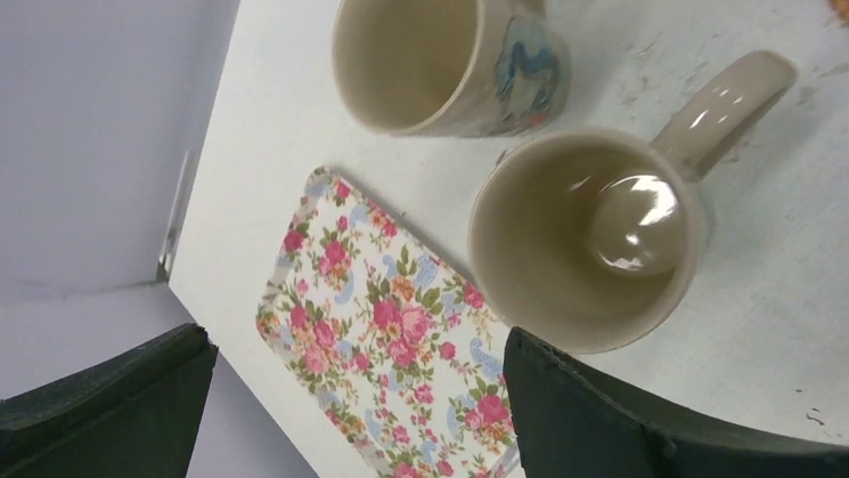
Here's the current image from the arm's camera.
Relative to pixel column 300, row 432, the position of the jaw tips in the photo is higher.
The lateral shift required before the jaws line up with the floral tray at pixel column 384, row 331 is 1.7 cm to the right.
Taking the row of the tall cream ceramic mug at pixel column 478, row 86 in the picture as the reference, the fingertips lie below it.
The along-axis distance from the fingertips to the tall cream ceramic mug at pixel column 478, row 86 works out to 13.4 cm.
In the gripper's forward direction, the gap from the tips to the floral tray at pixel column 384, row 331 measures 16.8 cm.
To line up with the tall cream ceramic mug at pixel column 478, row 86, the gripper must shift right.
